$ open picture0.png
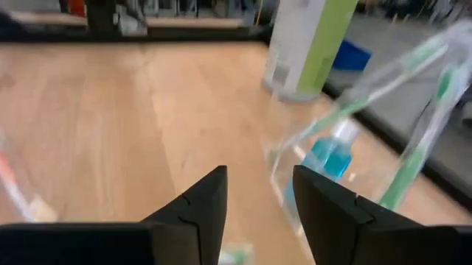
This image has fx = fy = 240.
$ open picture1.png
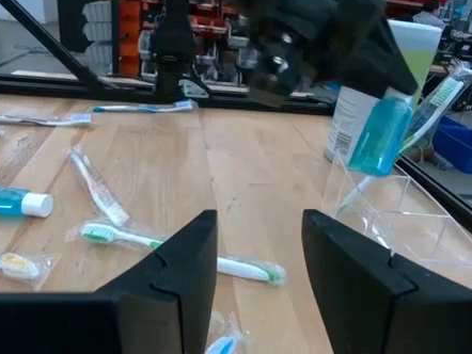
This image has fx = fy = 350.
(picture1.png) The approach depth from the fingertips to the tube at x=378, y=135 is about 20 cm.
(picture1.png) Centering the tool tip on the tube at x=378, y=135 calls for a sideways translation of 12 cm right.
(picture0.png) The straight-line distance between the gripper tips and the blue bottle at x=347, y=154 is 14 cm.
